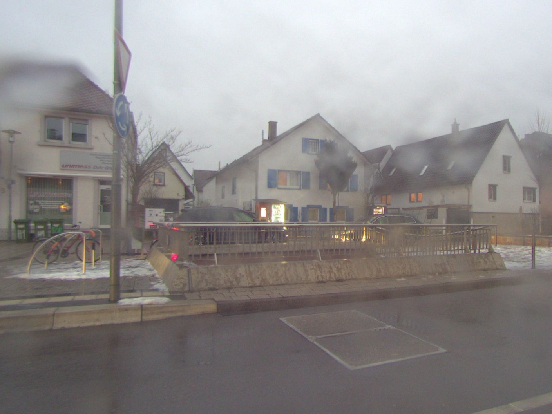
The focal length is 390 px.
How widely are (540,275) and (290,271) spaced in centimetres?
595

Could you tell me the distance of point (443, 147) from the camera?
118 ft

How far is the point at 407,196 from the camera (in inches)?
1466

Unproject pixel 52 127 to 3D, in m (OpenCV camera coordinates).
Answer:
(-13.48, -4.64, 24.41)

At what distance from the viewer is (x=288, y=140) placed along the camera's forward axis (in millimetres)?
25465

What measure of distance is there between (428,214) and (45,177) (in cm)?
2595

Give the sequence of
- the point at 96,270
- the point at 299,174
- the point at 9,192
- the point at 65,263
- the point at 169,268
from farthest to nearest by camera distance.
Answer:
1. the point at 299,174
2. the point at 9,192
3. the point at 65,263
4. the point at 96,270
5. the point at 169,268

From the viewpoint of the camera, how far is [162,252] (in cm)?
903

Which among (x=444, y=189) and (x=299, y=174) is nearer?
(x=299, y=174)

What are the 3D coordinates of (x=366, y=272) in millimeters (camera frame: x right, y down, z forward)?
(1793, 1231, 7506)

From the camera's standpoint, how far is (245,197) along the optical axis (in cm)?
2705

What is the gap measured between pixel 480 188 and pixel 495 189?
172cm

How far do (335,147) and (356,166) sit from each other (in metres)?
3.84

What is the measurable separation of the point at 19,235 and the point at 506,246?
70.1 ft

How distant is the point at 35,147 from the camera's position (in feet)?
64.6

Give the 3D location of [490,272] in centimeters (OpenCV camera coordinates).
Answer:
(480, 141, 829)

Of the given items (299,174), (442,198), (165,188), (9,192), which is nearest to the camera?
(9,192)

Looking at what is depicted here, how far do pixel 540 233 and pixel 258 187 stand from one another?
15500 millimetres

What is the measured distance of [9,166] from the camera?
19109mm

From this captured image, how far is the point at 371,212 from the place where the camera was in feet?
83.7

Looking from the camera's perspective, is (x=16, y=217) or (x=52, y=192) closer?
(x=16, y=217)

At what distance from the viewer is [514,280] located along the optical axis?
794 cm

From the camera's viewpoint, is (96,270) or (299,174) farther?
(299,174)
